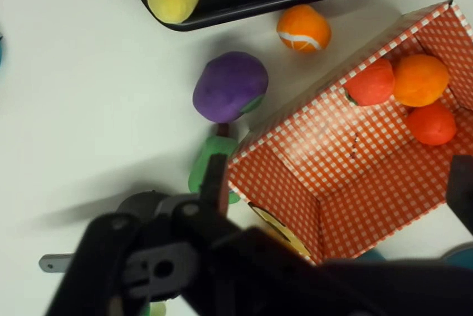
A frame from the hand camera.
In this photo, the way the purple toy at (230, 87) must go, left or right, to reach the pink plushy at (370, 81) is right.
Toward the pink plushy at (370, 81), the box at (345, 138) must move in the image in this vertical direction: up.
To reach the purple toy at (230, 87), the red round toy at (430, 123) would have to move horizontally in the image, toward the left.
